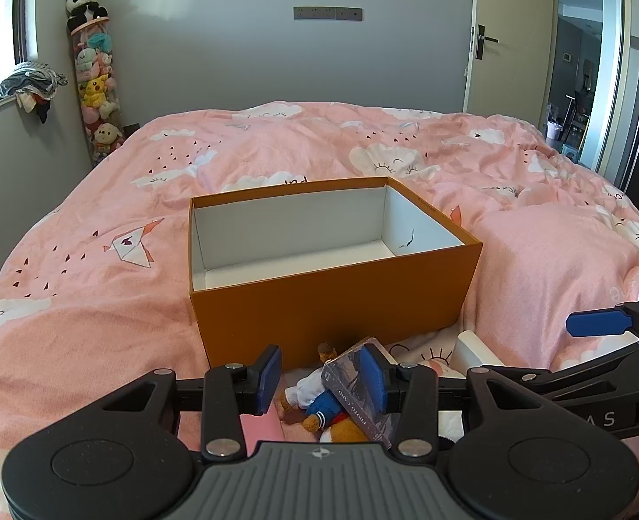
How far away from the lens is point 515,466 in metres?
0.046

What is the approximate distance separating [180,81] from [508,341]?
2.139 m

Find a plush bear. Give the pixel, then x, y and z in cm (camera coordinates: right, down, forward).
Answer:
[319, 402], at (0.0, 11.9, 25.6)

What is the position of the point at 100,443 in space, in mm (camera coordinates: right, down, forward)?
(-47, 39, 50)

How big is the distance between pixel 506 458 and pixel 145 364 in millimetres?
299

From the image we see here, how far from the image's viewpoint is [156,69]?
63.57 inches

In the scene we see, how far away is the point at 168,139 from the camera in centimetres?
91.4

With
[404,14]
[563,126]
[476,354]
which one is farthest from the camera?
[563,126]

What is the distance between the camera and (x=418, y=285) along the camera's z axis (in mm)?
319

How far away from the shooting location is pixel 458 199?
0.521m

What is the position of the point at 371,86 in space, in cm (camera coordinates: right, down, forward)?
(33.5, -112.2, 187.2)

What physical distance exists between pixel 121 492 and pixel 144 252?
0.422 meters

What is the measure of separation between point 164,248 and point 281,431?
0.298 meters

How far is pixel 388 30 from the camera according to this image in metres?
1.656

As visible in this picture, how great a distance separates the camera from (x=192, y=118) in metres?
1.072

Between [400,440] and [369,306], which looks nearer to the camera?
[400,440]

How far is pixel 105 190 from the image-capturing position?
25.44 inches

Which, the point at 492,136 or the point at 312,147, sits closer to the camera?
the point at 312,147
